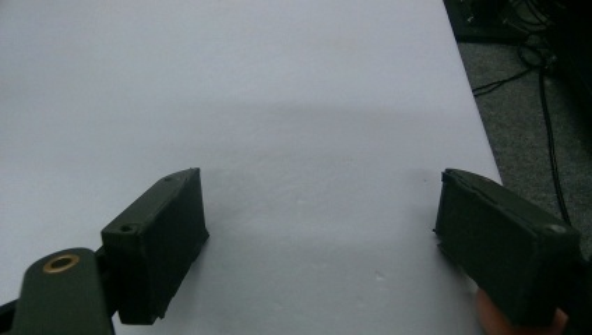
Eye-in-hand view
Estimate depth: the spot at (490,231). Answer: 7 cm
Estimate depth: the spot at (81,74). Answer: 15 cm
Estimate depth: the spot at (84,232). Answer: 11 cm
